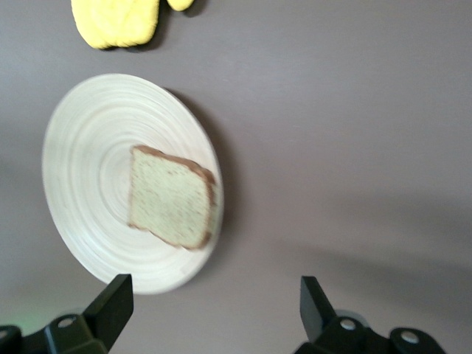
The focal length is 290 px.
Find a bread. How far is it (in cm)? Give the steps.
Pixel: (170, 197)
Edge pixels: (159, 238), (184, 157)
Size in the image = √((184 - 159)² + (238 - 157)²) = 85 px
Actual size ≈ 11.2 cm
Depth = focal length × actual size / size in the image = 290 × 11.2 / 85 = 38.2 cm
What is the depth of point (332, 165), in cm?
32.1
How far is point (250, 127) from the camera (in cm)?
34.8
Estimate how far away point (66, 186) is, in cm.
43.7
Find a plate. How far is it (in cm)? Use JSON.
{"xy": [88, 162], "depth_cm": 42.4}
